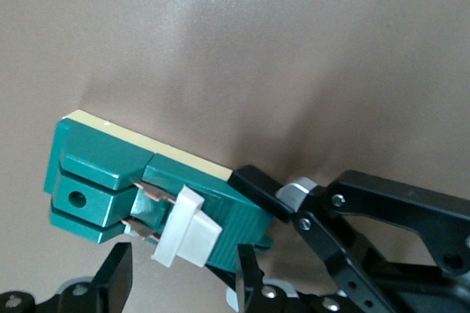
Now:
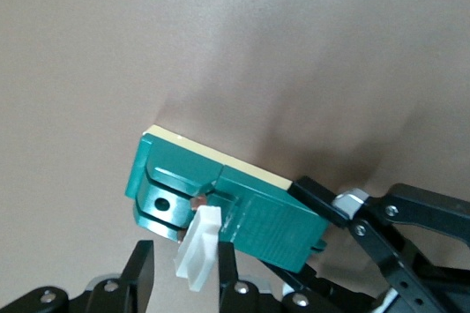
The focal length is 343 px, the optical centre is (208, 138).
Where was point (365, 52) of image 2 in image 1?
[310, 23]
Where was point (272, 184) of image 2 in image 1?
[211, 175]
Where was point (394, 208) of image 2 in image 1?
[341, 197]
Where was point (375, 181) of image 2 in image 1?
[326, 168]
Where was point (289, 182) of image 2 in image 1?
[229, 171]
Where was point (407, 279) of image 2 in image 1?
[356, 278]
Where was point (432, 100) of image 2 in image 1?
[384, 77]
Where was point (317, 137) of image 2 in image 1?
[262, 121]
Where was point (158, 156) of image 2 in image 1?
[75, 144]
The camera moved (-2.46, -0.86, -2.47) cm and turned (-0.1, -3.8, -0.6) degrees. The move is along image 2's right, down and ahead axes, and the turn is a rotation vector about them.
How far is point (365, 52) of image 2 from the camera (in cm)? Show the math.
Same point in image 1: (310, 23)
Lens distortion: small
With the camera's turn undone = (310, 23) rotated by (0.1, 3.8, 0.6) degrees = (337, 21)
Parallax in y = 21 - 52 = -31 px
Pixels from centre = 21 - 138 = -117 px
Depth = (focal length * move down - pixels from centre * move ahead) / parallax = (343 * (-0.86) - (-117) * (-2.47)) / (-31) = (-294.98 - 288.99) / (-31) = -583.97 / (-31) = 18.8 cm
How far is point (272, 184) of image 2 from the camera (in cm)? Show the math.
Same point in image 1: (211, 175)
Lens distortion: small
With the camera's turn undone = (211, 175) rotated by (0.1, 3.8, 0.6) degrees = (233, 175)
Parallax in x = 233 - 272 = -39 px
Pixels from centre = 233 - 208 = 25 px
Depth = (focal length * move right - pixels from centre * move ahead) / parallax = (343 * (-2.46) - 25 * (-2.47)) / (-39) = (-843.78 - (-61.75)) / (-39) = -782.03 / (-39) = 20.1 cm
